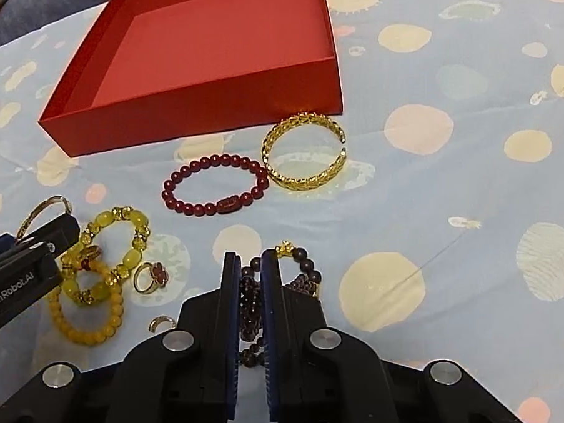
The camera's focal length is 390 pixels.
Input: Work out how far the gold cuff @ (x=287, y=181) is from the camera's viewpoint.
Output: About 23.9 centimeters from the camera.
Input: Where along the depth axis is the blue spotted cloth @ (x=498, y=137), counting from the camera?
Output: The depth is 22.0 centimeters.
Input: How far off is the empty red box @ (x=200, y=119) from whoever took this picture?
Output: Roughly 27.8 centimeters from the viewpoint.
